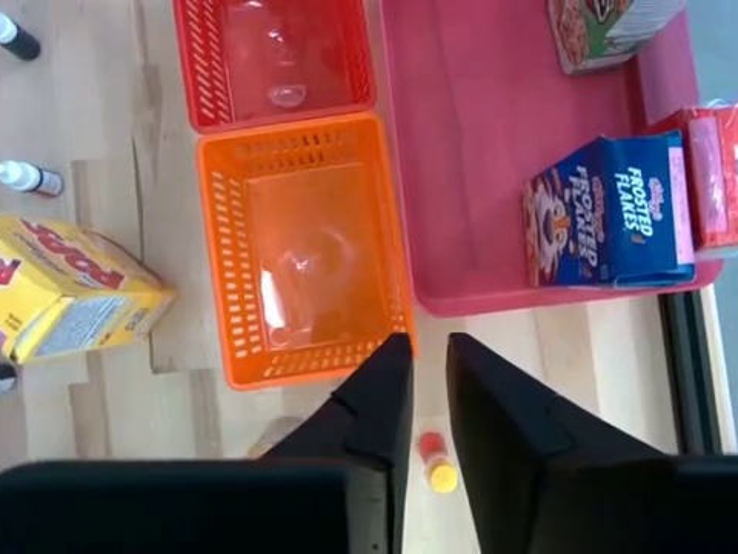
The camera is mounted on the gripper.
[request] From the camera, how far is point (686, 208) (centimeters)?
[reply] 22 centimeters
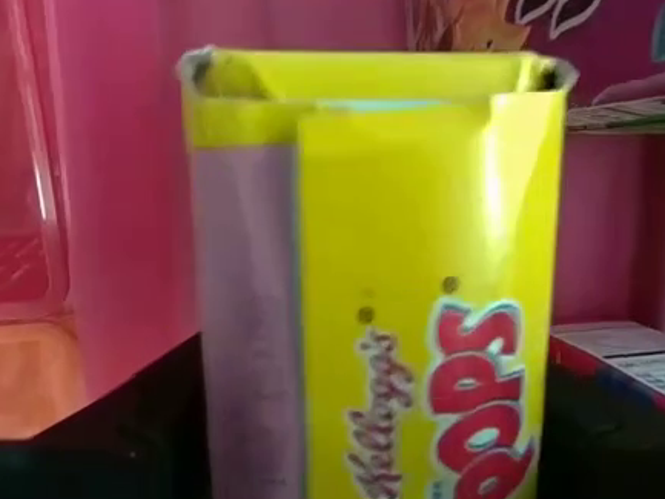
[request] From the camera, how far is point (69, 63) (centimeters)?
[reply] 16 centimeters
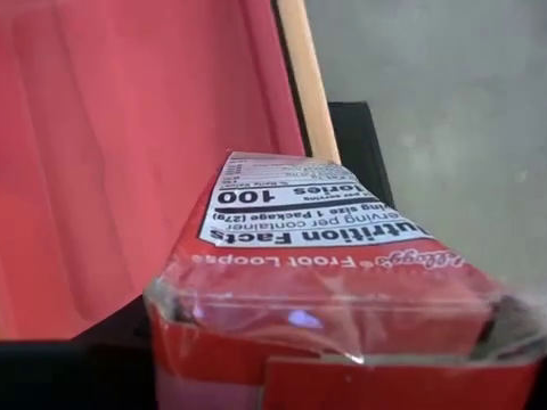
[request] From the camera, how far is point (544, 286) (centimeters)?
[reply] 116 centimeters
